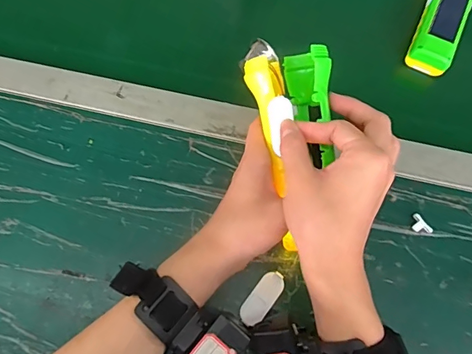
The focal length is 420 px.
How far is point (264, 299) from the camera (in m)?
0.36
